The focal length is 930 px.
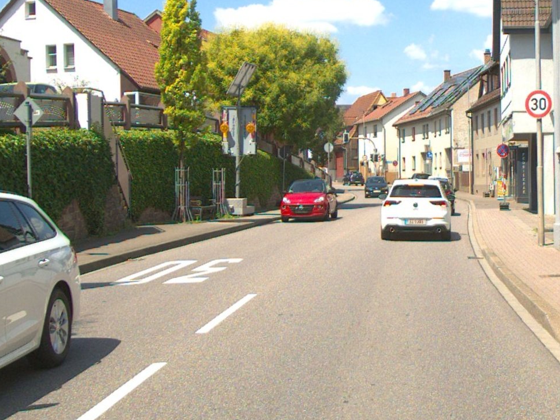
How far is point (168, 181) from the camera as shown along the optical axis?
3149cm

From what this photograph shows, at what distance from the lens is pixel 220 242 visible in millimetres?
24446

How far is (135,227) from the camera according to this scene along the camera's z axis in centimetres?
2719

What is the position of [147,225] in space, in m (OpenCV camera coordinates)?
(-3.89, 0.45, 28.47)

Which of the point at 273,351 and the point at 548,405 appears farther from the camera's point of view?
the point at 273,351

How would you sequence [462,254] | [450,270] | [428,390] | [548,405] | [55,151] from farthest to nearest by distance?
[55,151]
[462,254]
[450,270]
[428,390]
[548,405]

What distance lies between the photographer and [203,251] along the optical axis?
69.5 feet

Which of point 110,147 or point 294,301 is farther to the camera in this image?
point 110,147

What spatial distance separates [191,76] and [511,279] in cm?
1910

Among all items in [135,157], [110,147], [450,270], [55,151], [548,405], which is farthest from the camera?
[135,157]

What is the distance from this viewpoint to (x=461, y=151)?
76.3 metres

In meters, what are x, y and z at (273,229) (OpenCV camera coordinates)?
(-0.19, 0.58, 29.04)

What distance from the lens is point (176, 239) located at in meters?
23.4

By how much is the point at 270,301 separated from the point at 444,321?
2606 mm

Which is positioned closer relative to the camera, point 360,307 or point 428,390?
point 428,390

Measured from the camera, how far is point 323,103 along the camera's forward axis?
4576 centimetres

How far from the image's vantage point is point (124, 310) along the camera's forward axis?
39.0 ft

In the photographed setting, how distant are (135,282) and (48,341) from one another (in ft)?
24.5

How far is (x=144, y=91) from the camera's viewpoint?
48.7m

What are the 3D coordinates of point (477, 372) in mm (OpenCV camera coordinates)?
(1606, 1272, 7532)

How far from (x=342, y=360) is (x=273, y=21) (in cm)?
4126

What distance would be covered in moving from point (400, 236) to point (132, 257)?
283 inches

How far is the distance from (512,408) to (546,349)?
2280 millimetres
